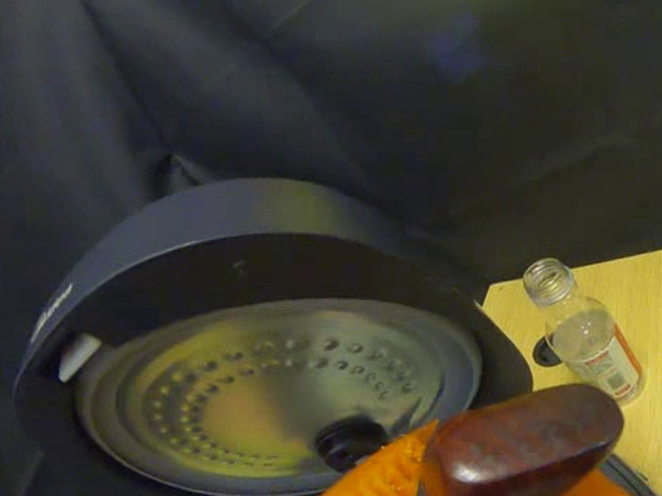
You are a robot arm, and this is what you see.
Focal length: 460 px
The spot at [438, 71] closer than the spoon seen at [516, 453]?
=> No.
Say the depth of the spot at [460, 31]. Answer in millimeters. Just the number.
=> 428
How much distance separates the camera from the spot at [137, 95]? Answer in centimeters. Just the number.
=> 69.4
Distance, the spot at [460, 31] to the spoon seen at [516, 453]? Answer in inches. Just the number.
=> 19.3
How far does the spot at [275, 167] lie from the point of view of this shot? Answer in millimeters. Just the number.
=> 658
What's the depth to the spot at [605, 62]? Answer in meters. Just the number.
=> 0.370
